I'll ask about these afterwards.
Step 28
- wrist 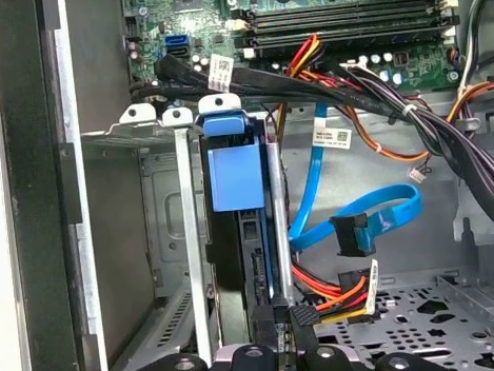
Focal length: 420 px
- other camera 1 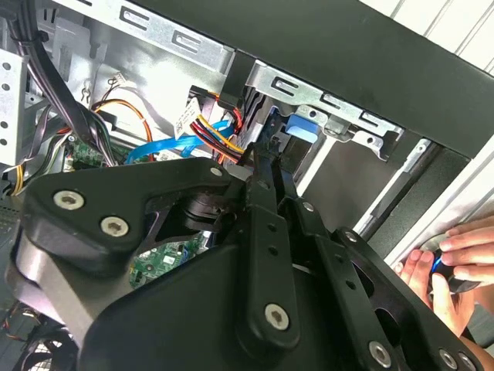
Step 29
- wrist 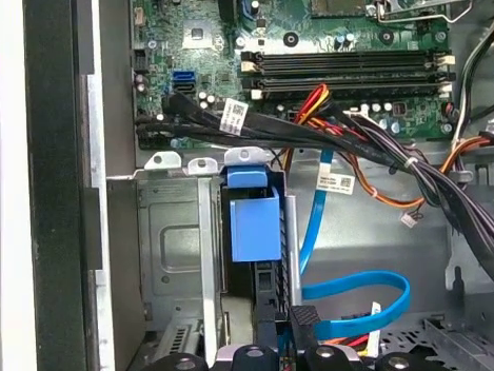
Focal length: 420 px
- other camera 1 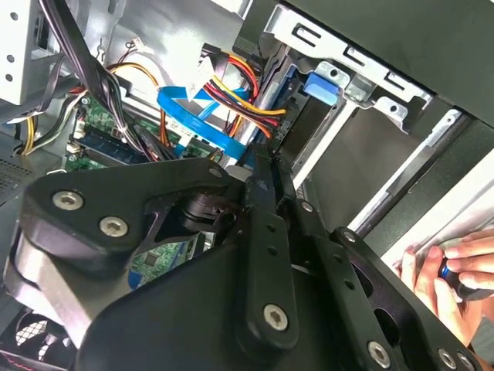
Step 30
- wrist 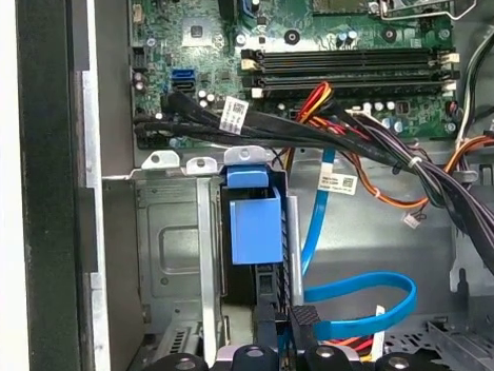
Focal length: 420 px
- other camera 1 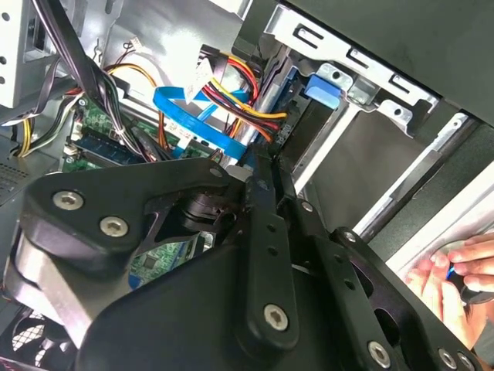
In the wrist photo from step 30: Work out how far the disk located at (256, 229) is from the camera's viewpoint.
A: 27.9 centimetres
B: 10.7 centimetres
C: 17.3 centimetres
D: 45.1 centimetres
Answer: C
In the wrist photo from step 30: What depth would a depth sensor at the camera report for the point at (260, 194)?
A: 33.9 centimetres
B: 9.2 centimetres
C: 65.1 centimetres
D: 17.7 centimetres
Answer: D
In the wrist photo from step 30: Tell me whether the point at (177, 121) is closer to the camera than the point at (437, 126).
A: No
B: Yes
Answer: B
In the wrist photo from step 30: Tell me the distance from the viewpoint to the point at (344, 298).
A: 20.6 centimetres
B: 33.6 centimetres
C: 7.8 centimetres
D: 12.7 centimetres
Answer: B
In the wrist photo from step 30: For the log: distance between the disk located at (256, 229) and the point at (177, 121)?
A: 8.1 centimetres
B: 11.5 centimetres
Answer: B
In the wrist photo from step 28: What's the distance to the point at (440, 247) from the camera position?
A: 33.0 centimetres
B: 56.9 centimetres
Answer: A
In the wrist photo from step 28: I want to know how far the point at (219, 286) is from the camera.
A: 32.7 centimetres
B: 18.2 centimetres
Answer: B
